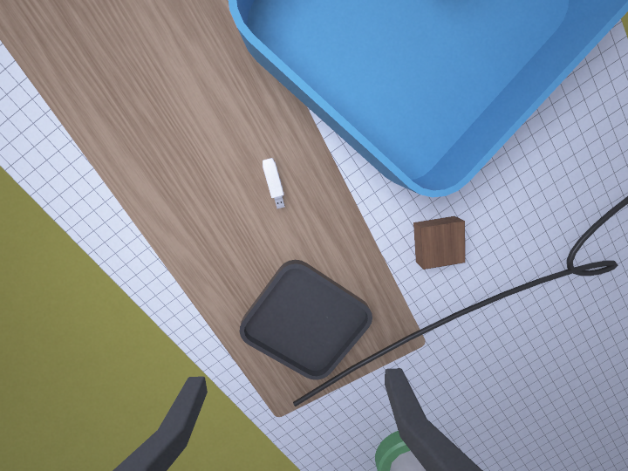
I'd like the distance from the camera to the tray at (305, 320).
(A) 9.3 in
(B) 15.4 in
(B) 15.4 in

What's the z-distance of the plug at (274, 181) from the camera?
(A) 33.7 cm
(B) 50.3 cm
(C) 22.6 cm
(A) 33.7 cm

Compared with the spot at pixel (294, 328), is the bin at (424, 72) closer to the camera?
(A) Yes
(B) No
(A) Yes

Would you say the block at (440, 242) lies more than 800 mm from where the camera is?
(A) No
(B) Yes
(A) No

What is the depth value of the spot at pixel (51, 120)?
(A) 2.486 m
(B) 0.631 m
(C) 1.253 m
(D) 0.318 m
(D) 0.318 m

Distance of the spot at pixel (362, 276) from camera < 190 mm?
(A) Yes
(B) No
(B) No

